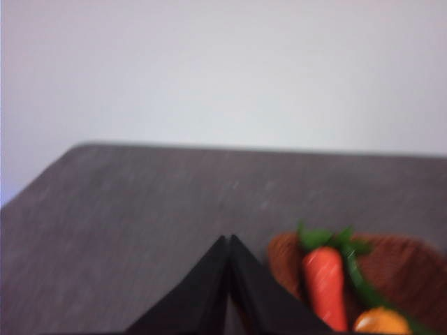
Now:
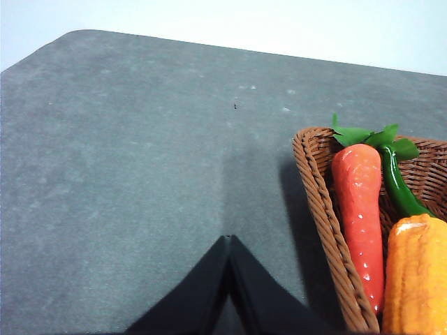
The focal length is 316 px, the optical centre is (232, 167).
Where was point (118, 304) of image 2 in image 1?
out of view
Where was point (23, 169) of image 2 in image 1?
[41, 291]
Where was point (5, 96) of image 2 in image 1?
[21, 219]
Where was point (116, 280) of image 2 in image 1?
out of view
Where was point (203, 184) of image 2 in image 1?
hidden
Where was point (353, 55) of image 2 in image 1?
[321, 144]
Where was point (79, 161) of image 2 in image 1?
[89, 279]
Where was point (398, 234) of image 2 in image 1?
[358, 329]
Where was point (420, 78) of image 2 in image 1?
[382, 159]
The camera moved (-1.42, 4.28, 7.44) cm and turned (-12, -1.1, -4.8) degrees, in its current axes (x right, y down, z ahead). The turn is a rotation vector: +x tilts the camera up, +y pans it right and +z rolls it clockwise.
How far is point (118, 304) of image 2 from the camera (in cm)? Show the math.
In image 1: out of view, so can't triangulate
Depth by eye ≈ 21.6 cm
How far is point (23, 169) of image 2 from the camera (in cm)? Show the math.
In image 1: (41, 291)
Lens distortion: small
With the camera's turn undone = (41, 291) rotated by (12, 1.1, 4.8) degrees = (52, 204)
Disparity in y = 204 − 169 = 35 px
Pixels from centre = 204 − 167 = 37 px
Depth = (focal length × move down − pixels from centre × move ahead) ÷ disparity = (316 × 4.28 − 37 × 7.44) ÷ 35 = (1352.48 − 275.28) ÷ 35 = 1077.2 ÷ 35 = 30.8 cm
